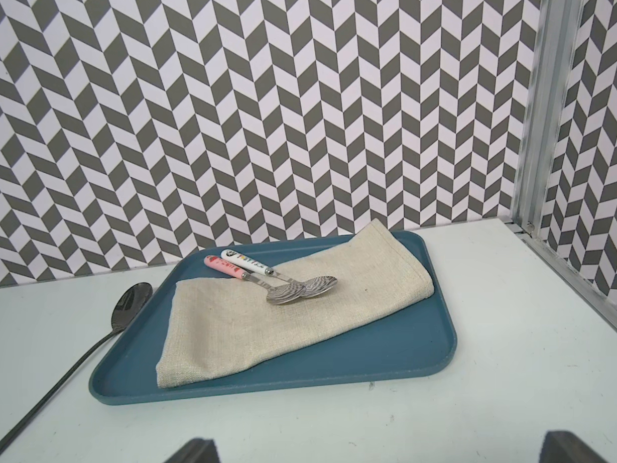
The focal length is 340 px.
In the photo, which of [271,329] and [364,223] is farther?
[364,223]

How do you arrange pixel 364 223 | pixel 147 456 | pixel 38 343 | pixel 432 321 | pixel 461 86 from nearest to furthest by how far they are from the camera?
pixel 147 456
pixel 432 321
pixel 38 343
pixel 461 86
pixel 364 223

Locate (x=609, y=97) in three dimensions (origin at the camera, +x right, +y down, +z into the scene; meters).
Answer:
(0.328, -0.136, 0.337)

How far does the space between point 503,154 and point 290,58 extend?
309 mm

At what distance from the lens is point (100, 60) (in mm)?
401

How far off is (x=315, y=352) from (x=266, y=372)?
0.04m

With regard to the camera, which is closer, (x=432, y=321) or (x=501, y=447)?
(x=501, y=447)

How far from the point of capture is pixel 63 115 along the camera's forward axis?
425mm

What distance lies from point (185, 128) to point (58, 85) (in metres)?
0.13

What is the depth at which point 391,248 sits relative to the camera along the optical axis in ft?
1.18

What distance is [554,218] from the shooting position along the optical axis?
1.462ft

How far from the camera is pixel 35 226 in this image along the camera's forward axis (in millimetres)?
481

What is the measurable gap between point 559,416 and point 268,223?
380 mm

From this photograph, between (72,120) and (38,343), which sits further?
(72,120)

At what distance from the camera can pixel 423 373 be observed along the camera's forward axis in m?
0.25

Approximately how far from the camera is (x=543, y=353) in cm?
25.3

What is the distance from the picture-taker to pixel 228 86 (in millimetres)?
413

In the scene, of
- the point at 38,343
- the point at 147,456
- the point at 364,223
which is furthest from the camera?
the point at 364,223

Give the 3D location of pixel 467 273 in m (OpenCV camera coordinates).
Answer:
(0.178, 0.044, 0.353)

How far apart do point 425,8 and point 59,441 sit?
0.51 meters

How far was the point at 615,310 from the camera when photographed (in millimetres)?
339

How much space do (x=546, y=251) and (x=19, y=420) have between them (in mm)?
569

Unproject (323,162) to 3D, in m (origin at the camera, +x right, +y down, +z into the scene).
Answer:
(0.024, -0.084, 0.452)
